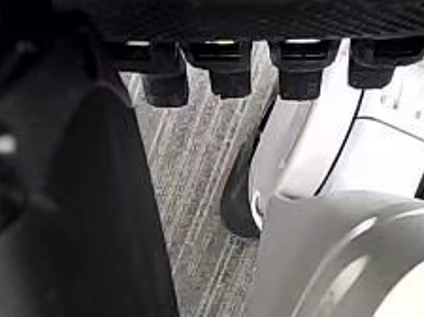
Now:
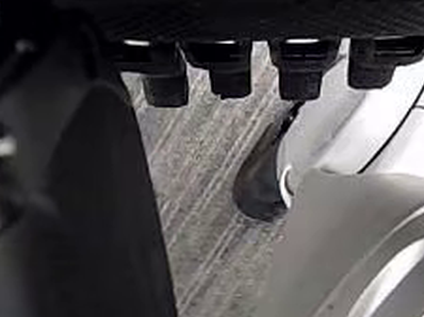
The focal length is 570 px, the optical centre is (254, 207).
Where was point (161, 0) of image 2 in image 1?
on the gripper
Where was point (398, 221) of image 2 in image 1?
[335, 246]
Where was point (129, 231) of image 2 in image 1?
on the gripper
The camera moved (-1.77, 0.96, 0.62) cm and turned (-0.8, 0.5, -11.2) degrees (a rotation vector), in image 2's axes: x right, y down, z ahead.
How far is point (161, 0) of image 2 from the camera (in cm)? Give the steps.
In image 1: it moves with the camera, so can't triangulate
Estimated depth ≈ 6.9 cm
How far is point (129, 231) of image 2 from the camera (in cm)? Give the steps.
In image 1: it moves with the camera, so can't triangulate
Estimated depth ≈ 6.3 cm
